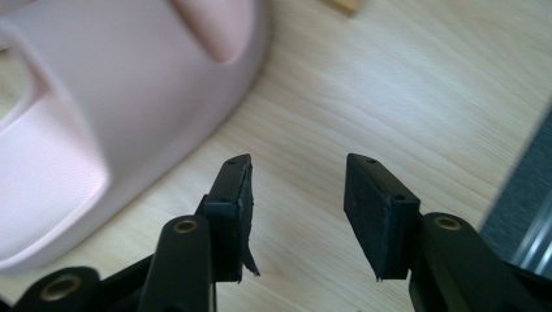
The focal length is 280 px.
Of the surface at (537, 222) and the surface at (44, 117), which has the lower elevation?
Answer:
surface at (537, 222)
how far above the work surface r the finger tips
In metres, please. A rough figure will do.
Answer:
0.09
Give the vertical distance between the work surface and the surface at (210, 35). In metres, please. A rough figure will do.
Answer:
0.02
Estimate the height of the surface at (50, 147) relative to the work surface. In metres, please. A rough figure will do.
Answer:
0.03
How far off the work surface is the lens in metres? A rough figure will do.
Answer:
0.20
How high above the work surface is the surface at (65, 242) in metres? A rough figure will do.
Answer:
0.02
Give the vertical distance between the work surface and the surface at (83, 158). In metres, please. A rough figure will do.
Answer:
0.03
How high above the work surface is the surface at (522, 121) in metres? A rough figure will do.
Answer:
0.00
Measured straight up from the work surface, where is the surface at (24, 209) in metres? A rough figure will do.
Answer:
0.03
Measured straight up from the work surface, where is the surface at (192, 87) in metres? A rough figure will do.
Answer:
0.05
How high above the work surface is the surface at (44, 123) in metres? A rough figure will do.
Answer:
0.03
